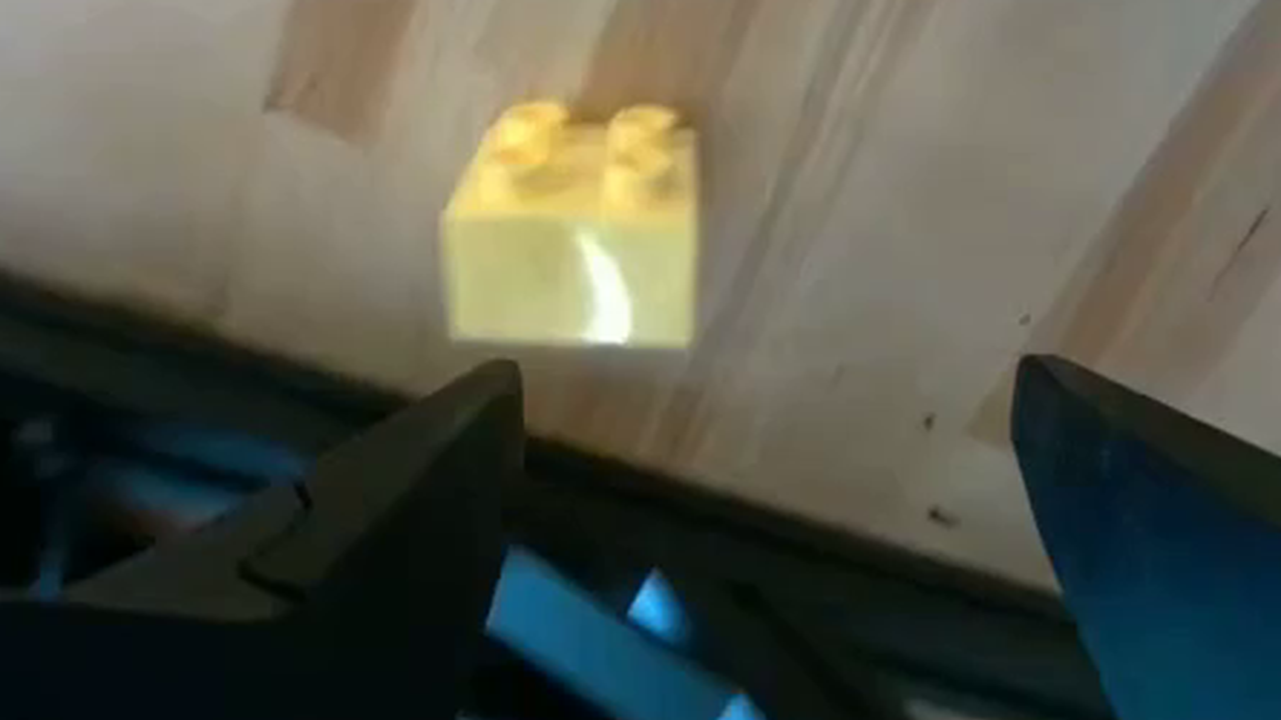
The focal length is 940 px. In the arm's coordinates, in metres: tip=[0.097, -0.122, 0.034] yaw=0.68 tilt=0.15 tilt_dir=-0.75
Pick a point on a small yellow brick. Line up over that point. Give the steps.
Small yellow brick: at (574, 226)
Spot straight below the gripper: (749, 205)
Offset right in the picture ~ -0.026 m
Offset up in the picture ~ 0.013 m, after correcting for the viewing angle (in raw pixels, the point is below the landing spot)
Picture right, in the arm's axes = (cos(yaw), sin(yaw)) = (cos(0.68), sin(0.68)) = (0.778, 0.629)
Picture up, in the arm's axes = (-sin(yaw), cos(yaw)) = (-0.629, 0.778)
Move = offset right * picture right + offset up * picture up = -0.026 * (0.778, 0.629) + 0.013 * (-0.629, 0.778) = (-0.028, -0.006) m
Target = tip + move = (0.097, -0.122) + (-0.028, -0.006) = (0.069, -0.128) m
Length of the move = sqrt((-0.028)**2 + (-0.006)**2) = 0.029 m
Lined up before moving (within 0.02 m)? 0.029 >= 0.02, so no
